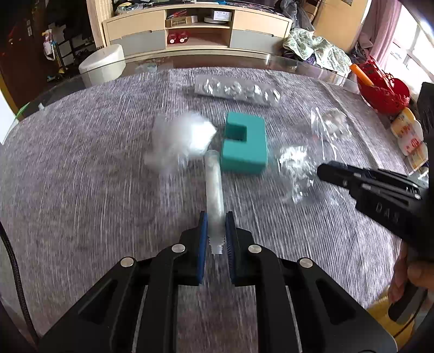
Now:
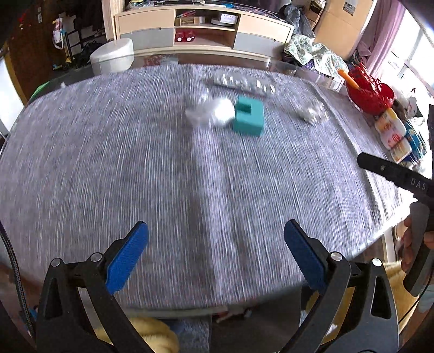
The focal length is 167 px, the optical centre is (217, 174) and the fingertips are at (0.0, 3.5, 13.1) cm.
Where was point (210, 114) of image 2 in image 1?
[179, 149]
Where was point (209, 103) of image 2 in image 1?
[174, 132]
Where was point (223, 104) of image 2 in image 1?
[199, 130]
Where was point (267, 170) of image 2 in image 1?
[271, 232]
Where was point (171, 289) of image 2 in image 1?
out of view
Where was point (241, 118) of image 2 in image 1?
[230, 152]
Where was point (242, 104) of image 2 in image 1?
[233, 126]
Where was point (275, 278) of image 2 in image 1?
out of view
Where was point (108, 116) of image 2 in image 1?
[66, 153]
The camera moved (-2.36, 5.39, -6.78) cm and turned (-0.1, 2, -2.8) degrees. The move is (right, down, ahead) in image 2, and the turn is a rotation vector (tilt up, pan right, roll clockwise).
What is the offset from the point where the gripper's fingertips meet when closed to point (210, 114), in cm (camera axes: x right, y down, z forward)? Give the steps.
In image 1: (179, 149)
Lens distortion: small
Corrected for the turn = (179, 149) rotated by (0.1, -2, 2.8) degrees = (174, 147)
Shift in x = 174 - 210 = -36 px
Pixels from centre = 174 - 217 = -43 px
Depth = (focal length × move right - pixels from centre × move ahead) / shift = (167 × (-2.36) - (-43) × (-6.78)) / (-36) = (-394.12 - 291.54) / (-36) = -685.66 / (-36) = 19.0 cm
Right of the camera ≈ -0.8 cm
Down from the camera ≈ -7.1 cm
From the fingertips = (right, down, depth) - fingertips = (-0.8, -7.1, 19.0) - (0.0, 3.5, 13.1) = (-0.8, -10.6, 5.9) cm
If I closed now, would that point be between the fingertips? no
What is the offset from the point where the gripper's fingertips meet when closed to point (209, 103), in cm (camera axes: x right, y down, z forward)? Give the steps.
In image 1: (174, 132)
Lens distortion: small
Corrected for the turn = (174, 132) rotated by (0.1, -2, 2.8) degrees = (170, 129)
Shift in x = 170 - 209 = -39 px
Pixels from centre = 170 - 217 = -47 px
Depth = (focal length × move right - pixels from centre × move ahead) / shift = (167 × (-2.36) - (-47) × (-6.78)) / (-39) = (-394.12 - 318.66) / (-39) = -712.78 / (-39) = 18.3 cm
Right of the camera ≈ -1.0 cm
Down from the camera ≈ -8.3 cm
From the fingertips = (right, down, depth) - fingertips = (-1.0, -8.3, 18.3) - (0.0, 3.5, 13.1) = (-1.0, -11.8, 5.2) cm
If I closed now, would that point be between the fingertips? no
